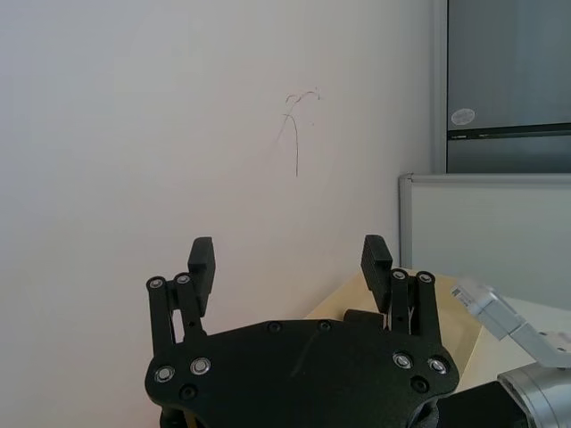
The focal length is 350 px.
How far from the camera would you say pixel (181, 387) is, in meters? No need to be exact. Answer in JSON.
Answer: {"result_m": 0.10}
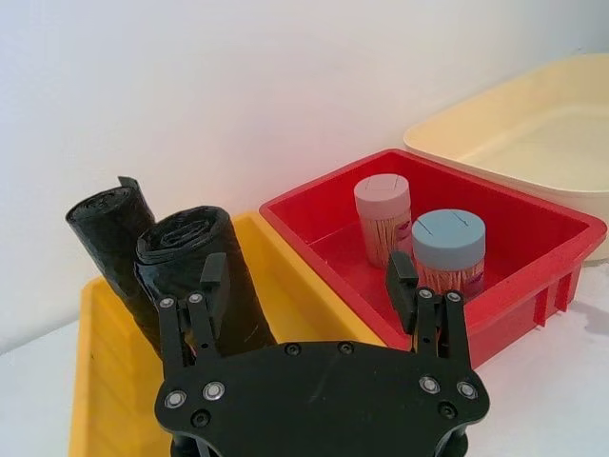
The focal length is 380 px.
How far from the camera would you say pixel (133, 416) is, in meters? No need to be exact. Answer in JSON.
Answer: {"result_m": 0.29}
